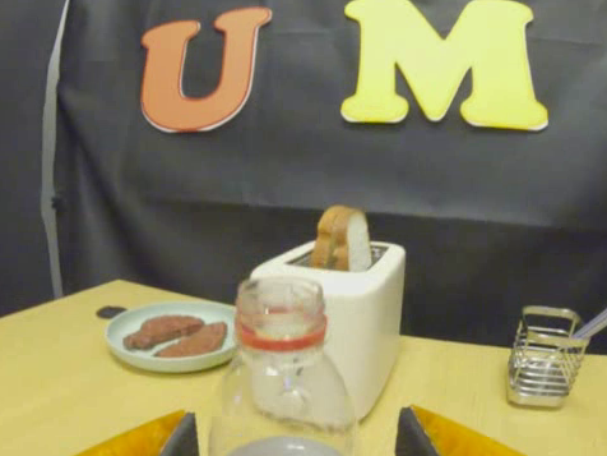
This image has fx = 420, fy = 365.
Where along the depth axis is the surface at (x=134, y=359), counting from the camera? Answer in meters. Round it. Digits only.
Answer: 0.43
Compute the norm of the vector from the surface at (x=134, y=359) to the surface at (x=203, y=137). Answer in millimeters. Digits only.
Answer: 532
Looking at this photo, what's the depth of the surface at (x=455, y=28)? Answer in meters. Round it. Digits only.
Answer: 0.59
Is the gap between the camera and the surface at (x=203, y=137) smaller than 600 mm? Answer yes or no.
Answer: No.
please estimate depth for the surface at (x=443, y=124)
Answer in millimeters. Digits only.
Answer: 603
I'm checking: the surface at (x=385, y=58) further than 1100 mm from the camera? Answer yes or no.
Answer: No.
